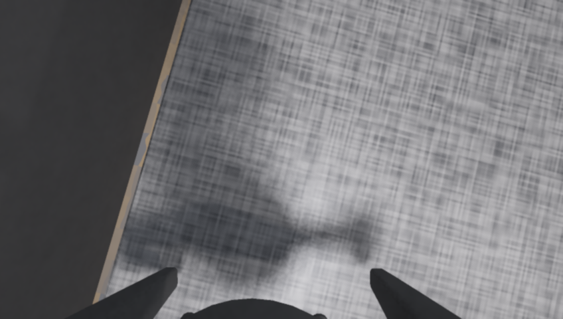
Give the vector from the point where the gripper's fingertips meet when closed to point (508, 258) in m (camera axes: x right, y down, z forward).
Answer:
(0.145, -0.001, 0.025)

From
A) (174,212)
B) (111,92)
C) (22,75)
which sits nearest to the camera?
(174,212)

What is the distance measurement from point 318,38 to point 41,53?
0.43 metres

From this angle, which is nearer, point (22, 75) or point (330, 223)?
point (330, 223)

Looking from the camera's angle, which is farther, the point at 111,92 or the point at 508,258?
the point at 111,92

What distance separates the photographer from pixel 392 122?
175 millimetres

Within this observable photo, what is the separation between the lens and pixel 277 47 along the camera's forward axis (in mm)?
174

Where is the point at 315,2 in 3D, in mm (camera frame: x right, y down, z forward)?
(21, -97, 176)

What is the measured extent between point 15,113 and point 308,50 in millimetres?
435

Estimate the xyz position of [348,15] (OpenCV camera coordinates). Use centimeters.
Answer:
(4.2, -9.0, 17.7)

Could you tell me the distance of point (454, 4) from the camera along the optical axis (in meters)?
0.18

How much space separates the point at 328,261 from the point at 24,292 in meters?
0.60

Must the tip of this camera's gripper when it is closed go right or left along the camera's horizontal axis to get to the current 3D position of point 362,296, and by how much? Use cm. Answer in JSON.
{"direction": "right", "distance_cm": 5.3}

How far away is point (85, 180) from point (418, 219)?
2.065 ft

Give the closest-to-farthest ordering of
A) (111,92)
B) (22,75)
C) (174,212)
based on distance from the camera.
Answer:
(174,212), (22,75), (111,92)

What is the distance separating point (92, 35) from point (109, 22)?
2.06 inches

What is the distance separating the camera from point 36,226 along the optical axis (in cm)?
47.8

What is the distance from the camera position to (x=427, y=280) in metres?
0.17

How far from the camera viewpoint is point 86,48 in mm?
483

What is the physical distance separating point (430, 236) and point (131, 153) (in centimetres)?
74.0

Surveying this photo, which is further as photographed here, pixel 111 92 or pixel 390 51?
pixel 111 92

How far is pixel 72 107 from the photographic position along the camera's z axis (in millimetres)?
486

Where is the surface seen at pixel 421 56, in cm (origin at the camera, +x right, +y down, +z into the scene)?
(8.9, -6.5, 17.8)

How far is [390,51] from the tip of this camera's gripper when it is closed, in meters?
0.15

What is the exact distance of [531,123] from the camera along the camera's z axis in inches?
7.08

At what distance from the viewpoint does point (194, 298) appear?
0.539 feet
